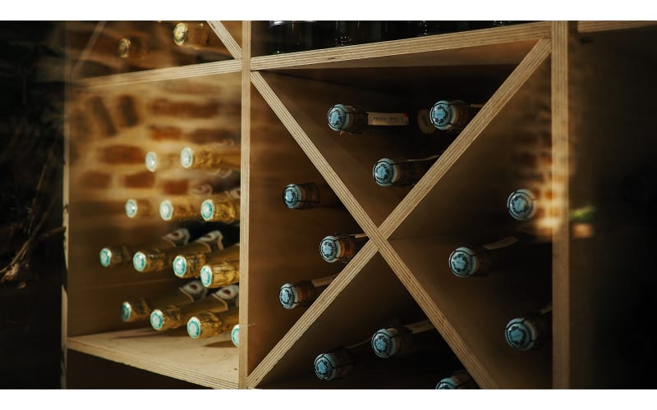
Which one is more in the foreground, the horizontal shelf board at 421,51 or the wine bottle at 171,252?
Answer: The horizontal shelf board
